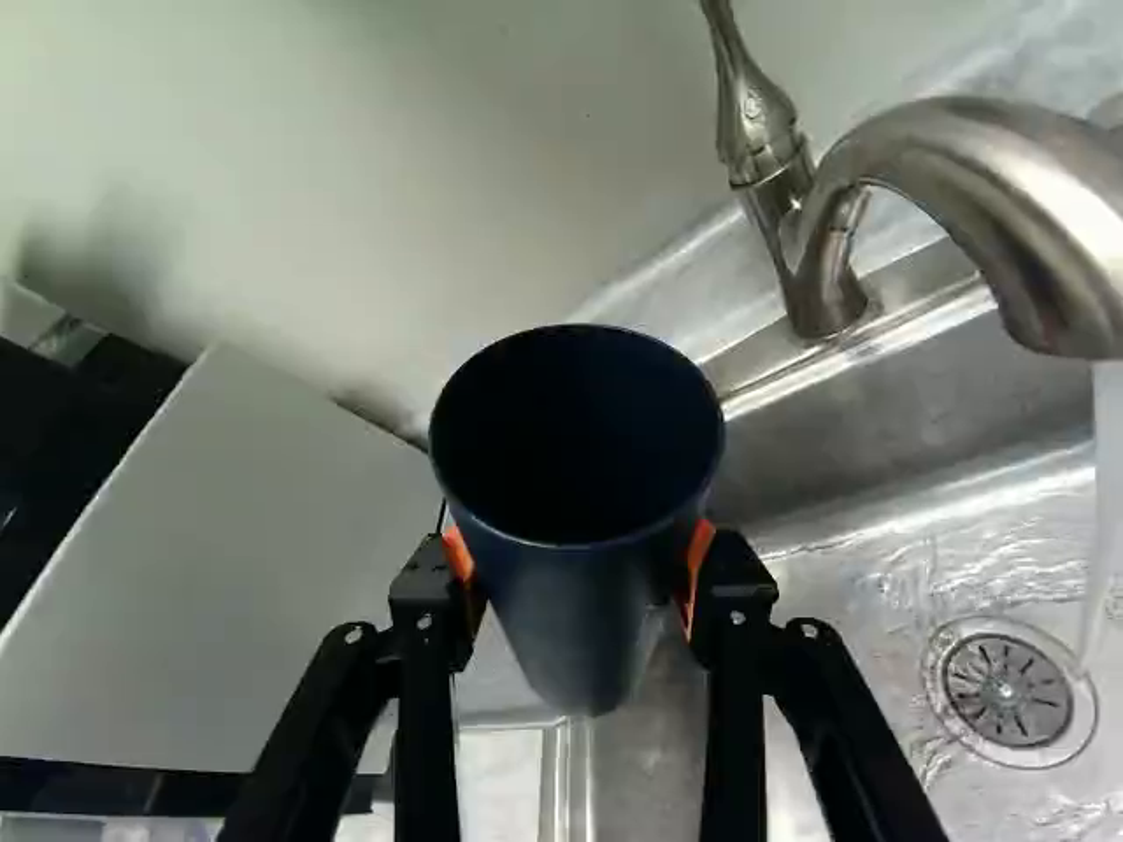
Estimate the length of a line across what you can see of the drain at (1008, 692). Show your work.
Real span ≈ 11.1 cm
Edge pixels: (978, 753), (1039, 632)
Span in the image = √((1039 - 978)² + (753 - 632)²) = 136 px
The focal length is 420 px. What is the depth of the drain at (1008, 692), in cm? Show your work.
Depth = focal length · real span / span in the image = 420 · 11.1 / 136 = 34.3 cm
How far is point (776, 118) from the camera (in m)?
0.233
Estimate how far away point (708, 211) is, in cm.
38.4
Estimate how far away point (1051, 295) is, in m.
0.109
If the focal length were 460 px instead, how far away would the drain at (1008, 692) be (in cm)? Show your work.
Depth = focal length · real span / span in the image = 460 · 11.1 / 136 = 37.5 cm
